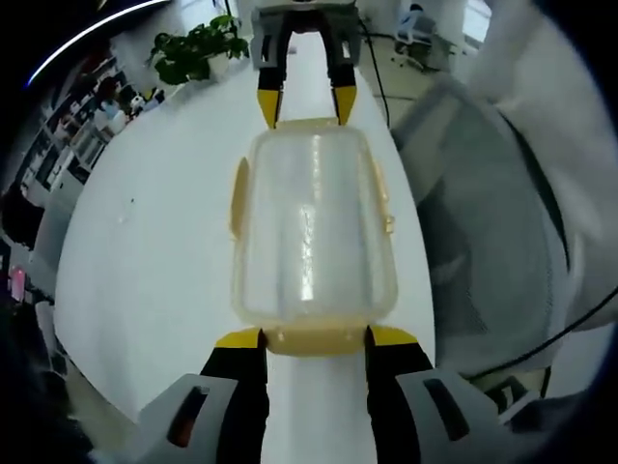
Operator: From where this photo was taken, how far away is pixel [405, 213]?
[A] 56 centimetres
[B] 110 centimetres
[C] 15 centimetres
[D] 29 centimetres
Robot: D
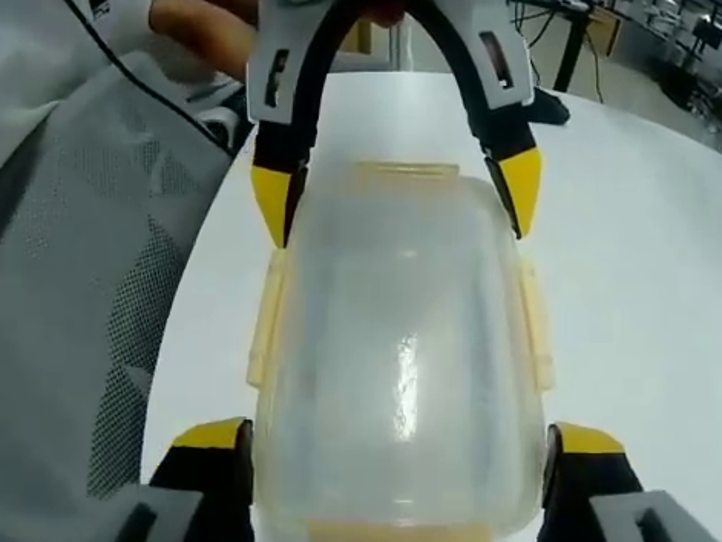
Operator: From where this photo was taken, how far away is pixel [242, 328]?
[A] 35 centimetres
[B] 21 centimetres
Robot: B
